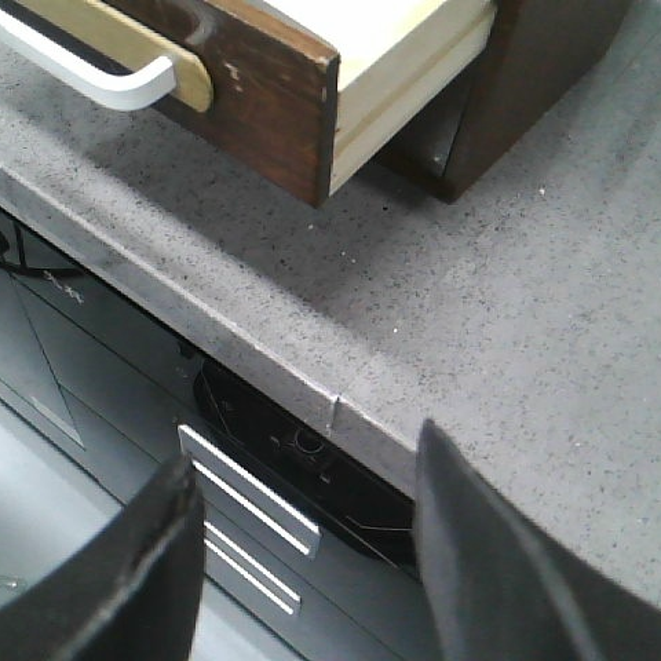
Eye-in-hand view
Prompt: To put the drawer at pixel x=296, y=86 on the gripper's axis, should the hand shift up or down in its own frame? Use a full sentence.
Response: For pointing at the drawer at pixel x=296, y=86, the required vertical shift in the end effector's frame is up.

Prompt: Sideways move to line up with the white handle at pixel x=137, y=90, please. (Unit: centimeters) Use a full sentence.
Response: In the left-right direction, the white handle at pixel x=137, y=90 is displaced from the claw by 7 centimeters to the left.

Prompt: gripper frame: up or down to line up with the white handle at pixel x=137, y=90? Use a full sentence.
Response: In the end effector's frame, pointing straight at the white handle at pixel x=137, y=90 requires the gripper to move up.

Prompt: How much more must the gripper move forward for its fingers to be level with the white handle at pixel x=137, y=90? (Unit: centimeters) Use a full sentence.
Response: Moving straight along its axis, the tool tip reaches the level of the white handle at pixel x=137, y=90 after 21 centimeters.

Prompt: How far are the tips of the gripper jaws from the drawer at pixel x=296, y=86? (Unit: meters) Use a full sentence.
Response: From the end effector fingertips to the drawer at pixel x=296, y=86 it is 0.19 meters.

